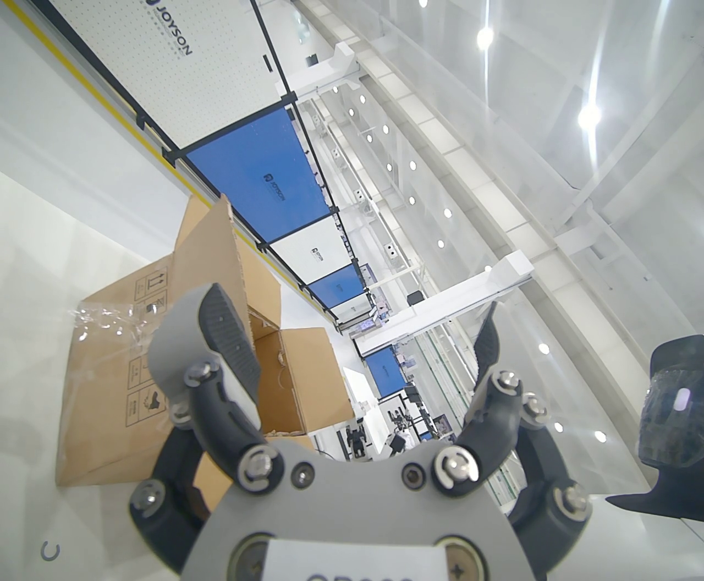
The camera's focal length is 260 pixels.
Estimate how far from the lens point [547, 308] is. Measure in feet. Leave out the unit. 14.5
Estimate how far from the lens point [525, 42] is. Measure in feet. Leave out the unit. 9.8
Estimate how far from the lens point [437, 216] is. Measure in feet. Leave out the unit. 19.8
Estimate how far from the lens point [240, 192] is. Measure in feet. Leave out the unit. 8.9
